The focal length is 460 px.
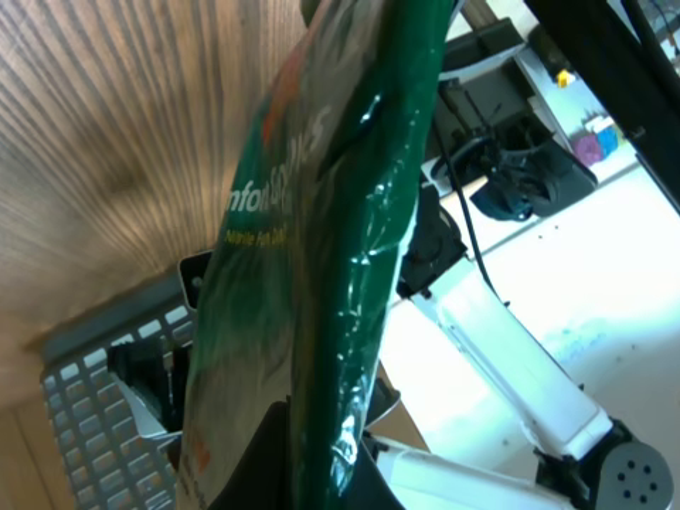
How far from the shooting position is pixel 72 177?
0.277 metres

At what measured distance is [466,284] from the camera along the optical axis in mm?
409

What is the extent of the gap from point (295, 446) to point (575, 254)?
291.7 cm

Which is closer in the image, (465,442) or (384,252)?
(384,252)

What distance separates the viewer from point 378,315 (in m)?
0.066

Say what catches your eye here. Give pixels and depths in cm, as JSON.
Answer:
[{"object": "bag", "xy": [340, 242], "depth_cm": 6.5}]

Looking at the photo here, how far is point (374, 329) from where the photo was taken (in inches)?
2.57

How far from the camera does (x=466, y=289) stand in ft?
1.342

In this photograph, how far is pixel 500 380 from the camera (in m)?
0.411

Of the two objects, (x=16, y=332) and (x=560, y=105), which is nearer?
(x=16, y=332)

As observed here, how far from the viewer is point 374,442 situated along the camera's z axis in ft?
1.272

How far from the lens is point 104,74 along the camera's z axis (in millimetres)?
217

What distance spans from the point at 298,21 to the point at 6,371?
1.947 ft

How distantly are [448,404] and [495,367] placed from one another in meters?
2.184

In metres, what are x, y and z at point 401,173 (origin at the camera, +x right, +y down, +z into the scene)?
(0.009, -0.012, 0.066)

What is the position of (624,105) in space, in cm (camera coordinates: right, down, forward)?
(12.7, -6.7, 21.4)

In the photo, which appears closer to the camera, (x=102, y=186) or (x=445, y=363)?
(x=102, y=186)

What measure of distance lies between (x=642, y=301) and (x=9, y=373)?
296.5cm
